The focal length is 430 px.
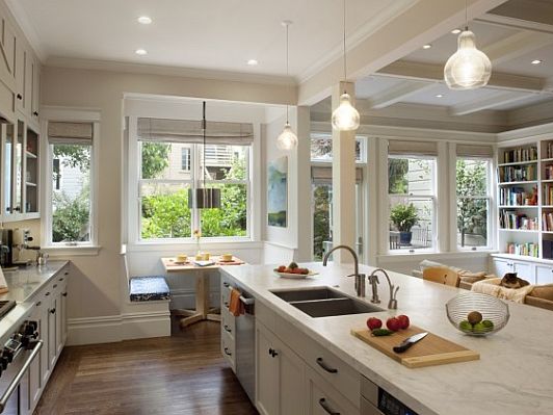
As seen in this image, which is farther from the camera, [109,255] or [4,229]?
[109,255]

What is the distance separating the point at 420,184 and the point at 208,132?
3.43 meters

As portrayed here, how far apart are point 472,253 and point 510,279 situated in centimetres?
406

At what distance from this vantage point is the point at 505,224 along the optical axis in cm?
710

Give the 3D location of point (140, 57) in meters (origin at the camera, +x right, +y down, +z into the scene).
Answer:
(-1.43, -1.58, 4.56)

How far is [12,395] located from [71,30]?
311 cm

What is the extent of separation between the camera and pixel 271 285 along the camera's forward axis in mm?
2967

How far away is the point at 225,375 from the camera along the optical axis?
12.2 feet

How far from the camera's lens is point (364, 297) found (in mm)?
2544

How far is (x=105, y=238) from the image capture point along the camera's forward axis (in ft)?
15.2

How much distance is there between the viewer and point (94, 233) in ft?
15.2

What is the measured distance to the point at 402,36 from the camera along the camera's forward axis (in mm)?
3437

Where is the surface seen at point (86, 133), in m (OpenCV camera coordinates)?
(-2.04, -0.79, 4.63)

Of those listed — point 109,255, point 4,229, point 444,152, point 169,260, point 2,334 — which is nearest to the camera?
point 2,334

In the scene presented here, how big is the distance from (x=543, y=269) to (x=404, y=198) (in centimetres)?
216

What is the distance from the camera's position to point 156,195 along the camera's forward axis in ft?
20.1

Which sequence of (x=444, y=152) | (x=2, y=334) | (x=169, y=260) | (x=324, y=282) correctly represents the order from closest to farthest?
(x=2, y=334), (x=324, y=282), (x=169, y=260), (x=444, y=152)

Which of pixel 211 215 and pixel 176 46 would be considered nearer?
pixel 176 46

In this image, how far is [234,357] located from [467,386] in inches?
93.8

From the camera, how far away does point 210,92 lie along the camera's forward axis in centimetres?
507

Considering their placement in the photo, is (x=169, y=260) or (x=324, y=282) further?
(x=169, y=260)

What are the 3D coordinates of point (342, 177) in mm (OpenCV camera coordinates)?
(669, -306, 4418)

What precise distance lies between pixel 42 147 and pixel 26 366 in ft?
9.55
